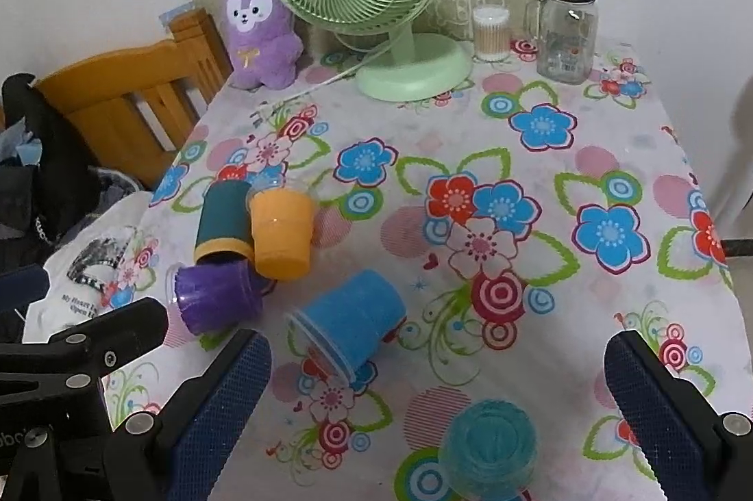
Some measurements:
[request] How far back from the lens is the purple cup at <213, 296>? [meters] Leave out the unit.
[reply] 0.334
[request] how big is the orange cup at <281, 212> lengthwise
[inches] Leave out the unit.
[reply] 3.6
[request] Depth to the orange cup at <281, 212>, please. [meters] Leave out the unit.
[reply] 0.379
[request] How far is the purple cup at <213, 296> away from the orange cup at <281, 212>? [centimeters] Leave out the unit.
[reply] 10.2
